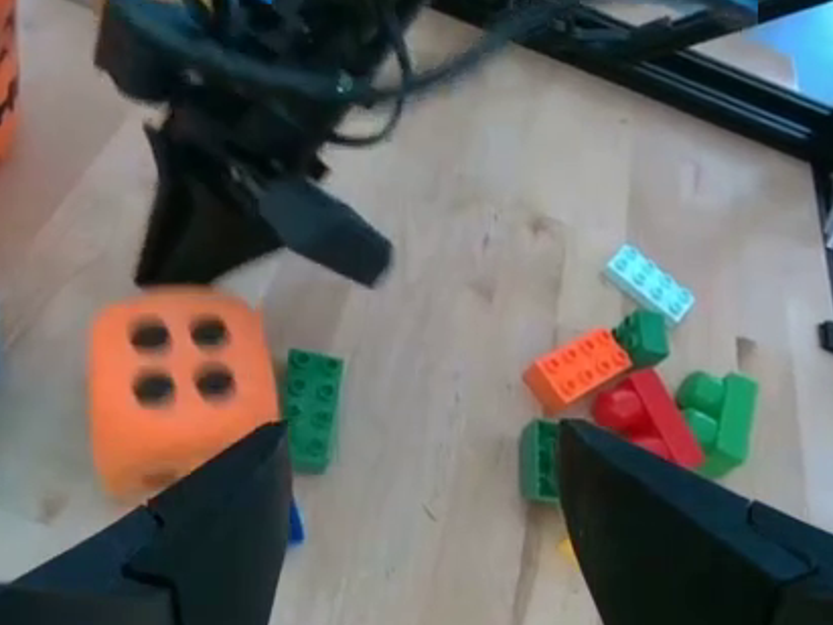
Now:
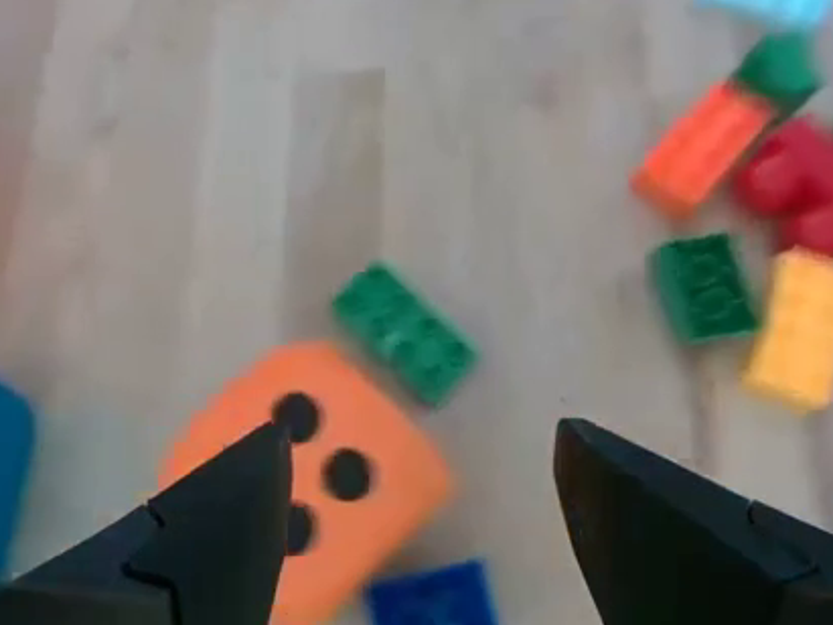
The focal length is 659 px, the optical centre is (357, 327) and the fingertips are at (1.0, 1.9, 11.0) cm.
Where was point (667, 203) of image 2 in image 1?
[548, 395]
